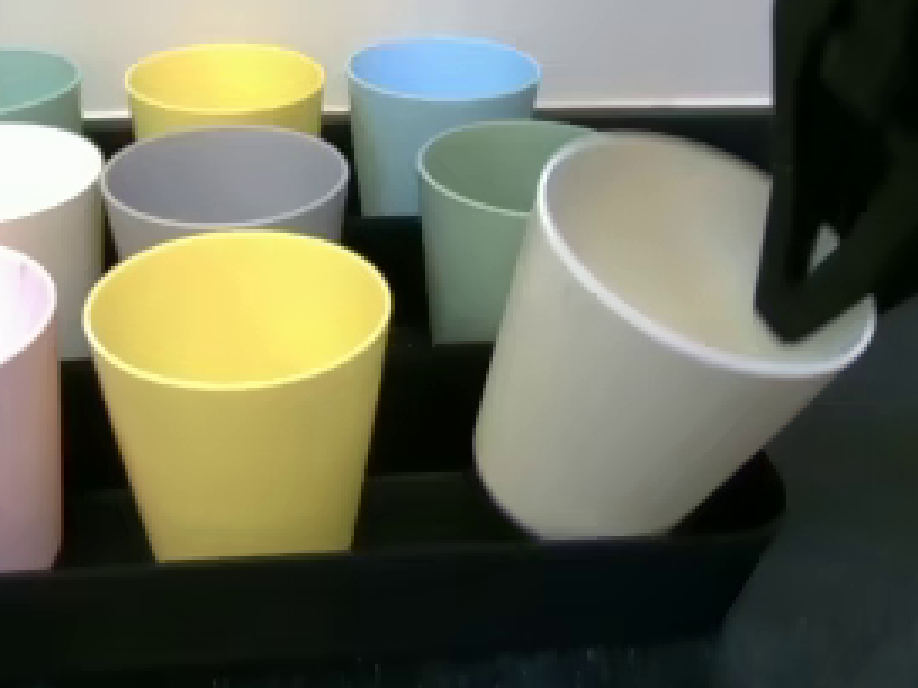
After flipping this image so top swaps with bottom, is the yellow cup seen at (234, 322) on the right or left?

Left

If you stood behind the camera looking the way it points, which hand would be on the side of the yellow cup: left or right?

Left

